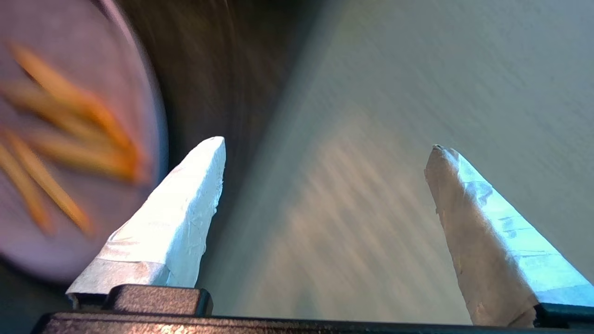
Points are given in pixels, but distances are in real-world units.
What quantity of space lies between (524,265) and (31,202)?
282 millimetres

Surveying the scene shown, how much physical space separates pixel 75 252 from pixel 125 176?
0.251 ft

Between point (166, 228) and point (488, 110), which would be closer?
point (166, 228)

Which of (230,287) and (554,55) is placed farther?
(230,287)

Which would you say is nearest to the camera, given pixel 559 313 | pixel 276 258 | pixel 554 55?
pixel 559 313

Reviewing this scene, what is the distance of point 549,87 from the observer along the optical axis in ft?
0.560

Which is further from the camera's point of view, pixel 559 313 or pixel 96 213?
pixel 96 213

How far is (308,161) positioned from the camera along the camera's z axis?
0.722 feet

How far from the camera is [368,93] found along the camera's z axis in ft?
0.651

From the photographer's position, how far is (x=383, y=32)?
18.8cm

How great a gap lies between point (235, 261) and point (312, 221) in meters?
0.077

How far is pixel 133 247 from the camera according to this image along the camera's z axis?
0.072 meters

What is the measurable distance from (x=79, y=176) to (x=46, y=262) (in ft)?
0.244

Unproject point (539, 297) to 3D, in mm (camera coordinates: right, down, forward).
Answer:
(52, 27, 63)

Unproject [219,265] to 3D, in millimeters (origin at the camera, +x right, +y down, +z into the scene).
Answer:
(-69, 83, 257)

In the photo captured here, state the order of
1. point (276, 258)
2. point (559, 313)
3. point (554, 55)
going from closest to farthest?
point (559, 313)
point (554, 55)
point (276, 258)

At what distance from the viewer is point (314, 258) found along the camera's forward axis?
233 millimetres

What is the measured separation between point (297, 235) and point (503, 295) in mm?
170

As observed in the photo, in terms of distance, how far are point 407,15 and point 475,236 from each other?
151mm

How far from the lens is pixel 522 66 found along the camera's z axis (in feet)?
0.566

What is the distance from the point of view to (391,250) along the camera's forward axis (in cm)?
21.5

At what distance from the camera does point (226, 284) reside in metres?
0.258

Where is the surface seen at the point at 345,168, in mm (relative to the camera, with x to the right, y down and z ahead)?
(33, 0, 214)
